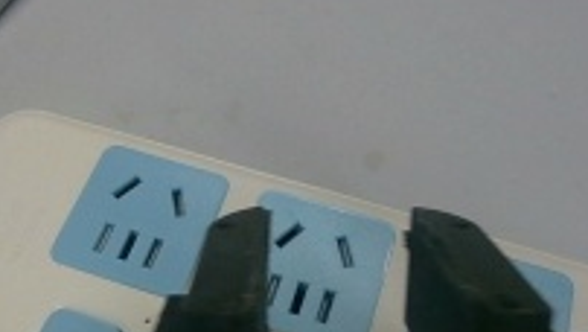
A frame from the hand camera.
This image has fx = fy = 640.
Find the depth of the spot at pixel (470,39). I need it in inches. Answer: Somewhere near 8.9in.
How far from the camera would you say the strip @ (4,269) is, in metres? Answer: Its depth is about 0.146m.
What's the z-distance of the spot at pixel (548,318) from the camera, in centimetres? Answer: It's roughly 7.2cm from the lens.
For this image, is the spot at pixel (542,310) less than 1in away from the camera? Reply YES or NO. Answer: NO
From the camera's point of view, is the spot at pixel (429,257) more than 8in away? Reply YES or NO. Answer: NO
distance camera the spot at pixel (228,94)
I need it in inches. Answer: Estimated at 8.4in.
